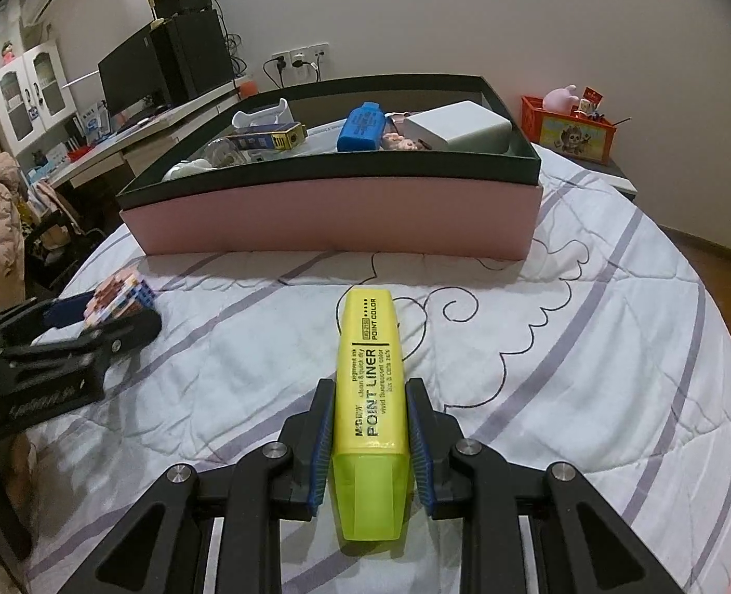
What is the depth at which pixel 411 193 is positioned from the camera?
0.468 ft

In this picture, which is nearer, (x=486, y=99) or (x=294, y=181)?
(x=294, y=181)

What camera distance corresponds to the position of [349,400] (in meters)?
0.102

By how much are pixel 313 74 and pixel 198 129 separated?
41.62 inches

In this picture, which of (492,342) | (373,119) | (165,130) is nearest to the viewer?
(492,342)

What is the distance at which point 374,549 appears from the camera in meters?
0.079

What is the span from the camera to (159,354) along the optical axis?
0.145 meters

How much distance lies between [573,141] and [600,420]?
1114 mm

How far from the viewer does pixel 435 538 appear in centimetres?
7.9

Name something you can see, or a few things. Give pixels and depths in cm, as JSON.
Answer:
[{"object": "blue case", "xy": [359, 127], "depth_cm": 16.4}, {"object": "red crate", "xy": [567, 127], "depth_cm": 79.4}, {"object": "white block", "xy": [457, 125], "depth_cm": 14.4}, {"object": "yellow highlighter", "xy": [371, 395], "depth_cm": 10.3}]

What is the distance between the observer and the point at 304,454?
0.238 feet

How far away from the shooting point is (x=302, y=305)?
0.503ft

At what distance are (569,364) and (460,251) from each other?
7.9 cm

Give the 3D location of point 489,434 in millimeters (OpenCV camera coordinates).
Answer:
(44, 48, 99)

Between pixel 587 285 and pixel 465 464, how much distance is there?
0.399ft

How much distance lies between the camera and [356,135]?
152mm

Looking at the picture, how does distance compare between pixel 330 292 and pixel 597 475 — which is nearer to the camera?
pixel 597 475

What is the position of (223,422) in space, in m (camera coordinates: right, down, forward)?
(-0.059, 0.052, 0.117)
